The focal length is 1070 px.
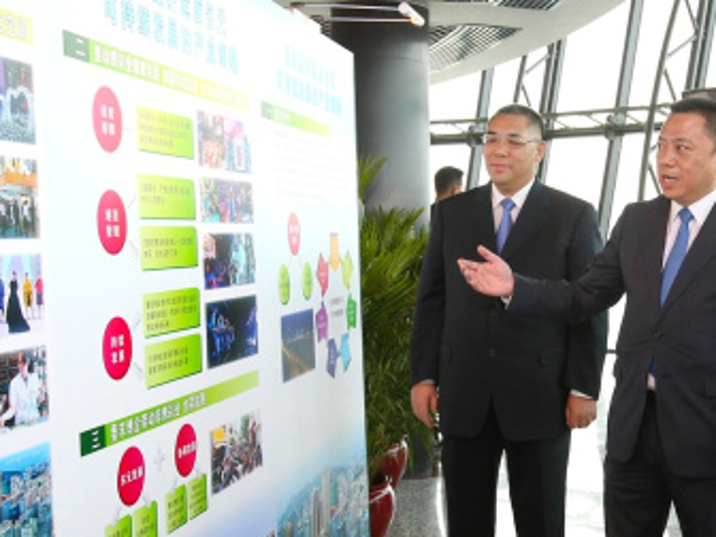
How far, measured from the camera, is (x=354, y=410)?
11.7 ft

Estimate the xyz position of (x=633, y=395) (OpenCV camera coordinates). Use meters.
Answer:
(0.69, 0.32, 2.61)

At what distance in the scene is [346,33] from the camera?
33.7 feet

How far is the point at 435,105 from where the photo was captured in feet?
53.2

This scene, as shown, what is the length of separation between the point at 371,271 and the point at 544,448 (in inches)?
61.3

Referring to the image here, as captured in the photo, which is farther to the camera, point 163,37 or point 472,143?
point 472,143

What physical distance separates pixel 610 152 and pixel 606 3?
2176 mm

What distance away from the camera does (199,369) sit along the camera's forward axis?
7.76 feet

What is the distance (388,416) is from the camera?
15.1ft

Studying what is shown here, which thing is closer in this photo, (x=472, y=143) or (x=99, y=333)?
(x=99, y=333)

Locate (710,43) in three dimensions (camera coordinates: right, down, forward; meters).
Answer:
(3.77, -2.42, 11.30)

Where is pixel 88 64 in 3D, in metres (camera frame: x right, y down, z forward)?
(-0.45, -0.34, 1.98)

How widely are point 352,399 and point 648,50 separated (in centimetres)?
948

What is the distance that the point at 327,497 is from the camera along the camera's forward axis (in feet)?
10.7

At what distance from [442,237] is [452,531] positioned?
0.94 m

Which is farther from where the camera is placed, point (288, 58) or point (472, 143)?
point (472, 143)

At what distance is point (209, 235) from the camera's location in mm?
2443

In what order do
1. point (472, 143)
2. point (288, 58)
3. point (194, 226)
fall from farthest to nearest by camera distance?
point (472, 143)
point (288, 58)
point (194, 226)

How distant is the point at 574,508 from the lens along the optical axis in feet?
16.5

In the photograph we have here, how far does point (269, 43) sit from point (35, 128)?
3.71 ft

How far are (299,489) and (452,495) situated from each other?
23.5 inches

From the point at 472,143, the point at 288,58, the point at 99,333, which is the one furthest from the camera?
the point at 472,143

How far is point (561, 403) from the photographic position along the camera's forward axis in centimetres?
315
